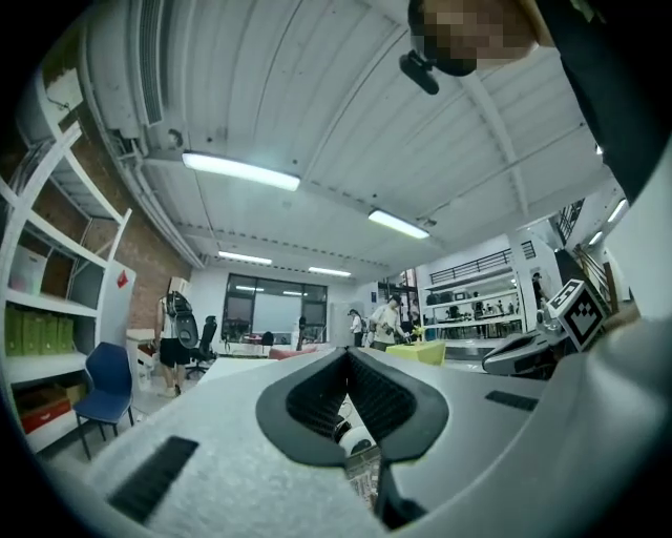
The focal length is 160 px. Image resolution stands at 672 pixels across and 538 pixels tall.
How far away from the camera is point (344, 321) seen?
5192 millimetres

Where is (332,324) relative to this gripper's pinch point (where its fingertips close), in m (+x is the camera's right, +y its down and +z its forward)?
(-0.327, 1.742, 4.892)

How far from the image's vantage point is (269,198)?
6.898ft

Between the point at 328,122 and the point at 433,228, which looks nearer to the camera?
the point at 328,122

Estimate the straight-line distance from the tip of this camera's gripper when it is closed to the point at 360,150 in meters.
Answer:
1.911

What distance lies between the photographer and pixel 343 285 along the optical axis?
577.8 cm

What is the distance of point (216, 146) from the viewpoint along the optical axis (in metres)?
1.202

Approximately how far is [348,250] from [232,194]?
263.7 cm

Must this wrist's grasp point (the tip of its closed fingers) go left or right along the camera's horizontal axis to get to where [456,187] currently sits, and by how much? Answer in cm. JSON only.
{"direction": "right", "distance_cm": 160.4}

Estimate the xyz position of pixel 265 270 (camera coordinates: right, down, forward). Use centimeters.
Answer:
(-236.3, 4.5, 459.0)

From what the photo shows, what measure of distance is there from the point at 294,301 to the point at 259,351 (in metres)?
1.853

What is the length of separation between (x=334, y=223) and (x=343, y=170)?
109.6cm

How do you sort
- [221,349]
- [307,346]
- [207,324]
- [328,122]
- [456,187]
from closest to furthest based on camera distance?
[328,122]
[456,187]
[207,324]
[221,349]
[307,346]

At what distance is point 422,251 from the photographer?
369.6cm

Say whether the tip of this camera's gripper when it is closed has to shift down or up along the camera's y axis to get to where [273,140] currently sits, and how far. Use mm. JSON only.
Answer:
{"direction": "up", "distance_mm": 1374}

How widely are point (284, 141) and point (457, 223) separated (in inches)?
123.84

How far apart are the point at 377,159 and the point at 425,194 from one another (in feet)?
3.150

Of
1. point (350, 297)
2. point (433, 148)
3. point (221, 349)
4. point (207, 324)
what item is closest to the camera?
point (433, 148)

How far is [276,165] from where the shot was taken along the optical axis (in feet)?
5.235

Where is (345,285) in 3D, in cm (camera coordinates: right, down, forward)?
(14.2, 59.8, 581.6)

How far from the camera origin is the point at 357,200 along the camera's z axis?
221.9 cm

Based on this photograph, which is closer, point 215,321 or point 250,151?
point 250,151

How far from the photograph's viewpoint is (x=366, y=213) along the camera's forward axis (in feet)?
7.368

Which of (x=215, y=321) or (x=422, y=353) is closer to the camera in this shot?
(x=422, y=353)

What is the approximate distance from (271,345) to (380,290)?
4.208m

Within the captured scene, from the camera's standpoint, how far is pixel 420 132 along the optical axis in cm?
120.1

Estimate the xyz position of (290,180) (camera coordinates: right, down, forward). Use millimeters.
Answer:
(-506, -869, 1392)
